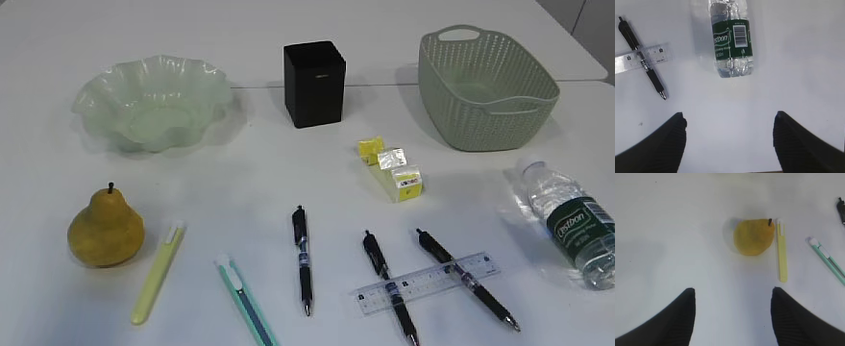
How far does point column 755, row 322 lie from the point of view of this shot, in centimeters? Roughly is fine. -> 35
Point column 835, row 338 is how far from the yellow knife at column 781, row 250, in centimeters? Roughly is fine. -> 30
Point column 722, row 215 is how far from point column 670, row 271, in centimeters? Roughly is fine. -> 15
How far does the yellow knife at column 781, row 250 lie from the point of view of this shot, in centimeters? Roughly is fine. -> 36
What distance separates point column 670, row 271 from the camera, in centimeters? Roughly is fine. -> 34
